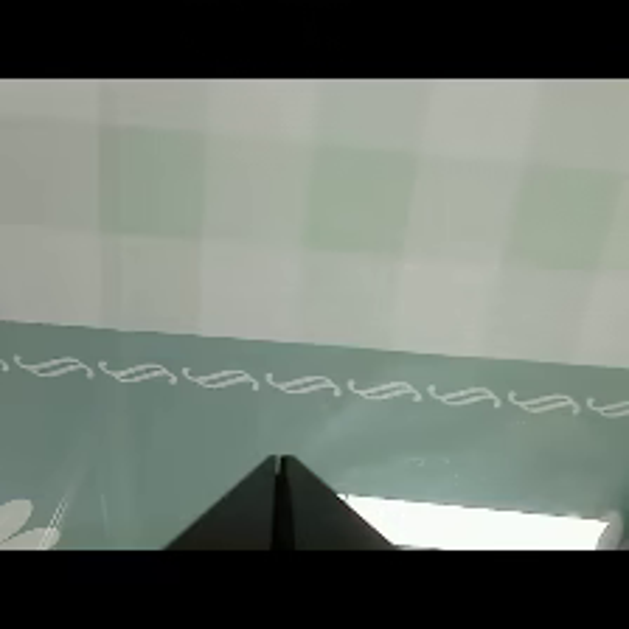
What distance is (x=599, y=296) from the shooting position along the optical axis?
28.8 cm

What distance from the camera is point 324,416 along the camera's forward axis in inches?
12.03

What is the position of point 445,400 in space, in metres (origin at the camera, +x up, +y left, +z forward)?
(-0.024, -0.082, 0.305)

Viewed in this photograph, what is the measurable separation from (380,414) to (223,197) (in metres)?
0.125

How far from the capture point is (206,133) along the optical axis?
255mm

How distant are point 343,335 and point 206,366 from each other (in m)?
0.064

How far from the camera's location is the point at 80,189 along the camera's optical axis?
0.859ft

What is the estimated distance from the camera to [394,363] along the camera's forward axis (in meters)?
0.297

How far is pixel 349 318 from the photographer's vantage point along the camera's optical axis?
28.8 cm

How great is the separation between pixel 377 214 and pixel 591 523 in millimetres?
200

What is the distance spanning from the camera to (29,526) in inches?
12.73

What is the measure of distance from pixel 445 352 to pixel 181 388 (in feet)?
0.403

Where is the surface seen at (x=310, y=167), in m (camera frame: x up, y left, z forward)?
(0.074, -0.015, 0.262)

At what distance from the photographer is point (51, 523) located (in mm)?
323

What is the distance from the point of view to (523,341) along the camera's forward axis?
11.61 inches

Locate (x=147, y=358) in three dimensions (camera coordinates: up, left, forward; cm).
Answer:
(-0.4, 5.7, 29.1)

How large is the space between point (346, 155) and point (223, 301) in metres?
0.080

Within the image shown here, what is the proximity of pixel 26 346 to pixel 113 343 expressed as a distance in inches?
1.52
